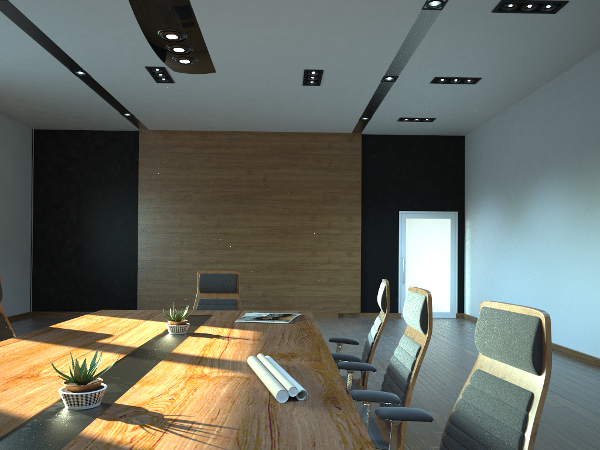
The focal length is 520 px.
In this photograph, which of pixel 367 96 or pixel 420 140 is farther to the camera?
pixel 420 140

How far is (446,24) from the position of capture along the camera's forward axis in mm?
5460

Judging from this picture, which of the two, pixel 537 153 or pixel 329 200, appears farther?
pixel 329 200

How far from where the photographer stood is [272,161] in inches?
408

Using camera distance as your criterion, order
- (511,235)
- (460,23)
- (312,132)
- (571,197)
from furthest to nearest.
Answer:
(312,132) > (511,235) > (571,197) > (460,23)

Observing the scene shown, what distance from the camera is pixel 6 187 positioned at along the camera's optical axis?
369 inches

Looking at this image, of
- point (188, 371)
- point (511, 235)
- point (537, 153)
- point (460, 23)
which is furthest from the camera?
point (511, 235)

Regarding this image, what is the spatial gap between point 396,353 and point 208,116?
24.3ft

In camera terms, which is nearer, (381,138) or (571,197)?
(571,197)

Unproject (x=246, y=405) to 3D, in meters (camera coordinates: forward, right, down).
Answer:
(1.69, -0.17, 0.51)

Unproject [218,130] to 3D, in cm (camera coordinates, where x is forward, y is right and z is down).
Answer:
(1032, -163, -235)

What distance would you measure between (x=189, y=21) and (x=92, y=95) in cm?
596

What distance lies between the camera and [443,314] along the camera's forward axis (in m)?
10.5

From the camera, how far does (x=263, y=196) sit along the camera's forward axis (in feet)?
33.9

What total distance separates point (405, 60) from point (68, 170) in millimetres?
7099

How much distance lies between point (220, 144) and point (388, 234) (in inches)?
150

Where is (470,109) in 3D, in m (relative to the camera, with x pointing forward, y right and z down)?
(8.65, 2.85, -2.33)

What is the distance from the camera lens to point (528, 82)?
7277mm

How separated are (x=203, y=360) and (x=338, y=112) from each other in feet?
23.6

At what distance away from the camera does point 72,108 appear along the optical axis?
8.80 m

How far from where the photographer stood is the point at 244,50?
6.20 meters

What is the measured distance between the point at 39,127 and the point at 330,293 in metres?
6.57

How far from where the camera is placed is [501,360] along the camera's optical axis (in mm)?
1823
